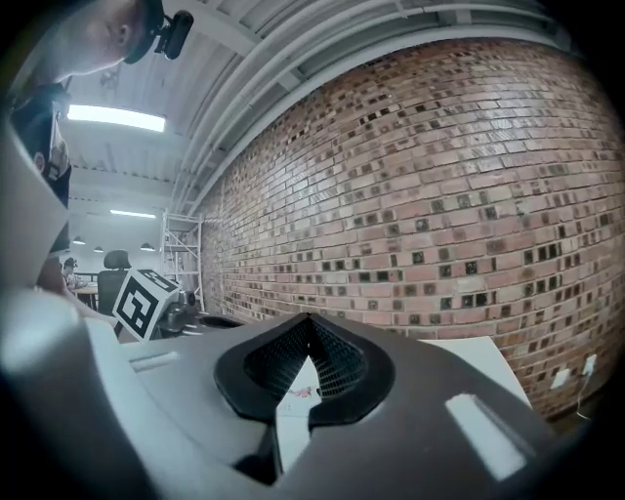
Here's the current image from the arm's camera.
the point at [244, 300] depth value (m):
1.201
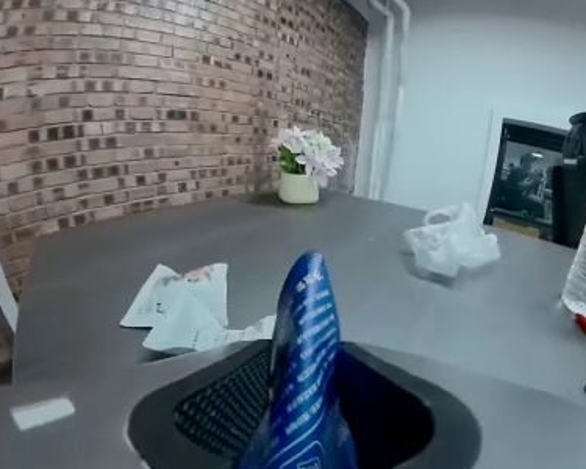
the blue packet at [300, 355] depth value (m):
0.089
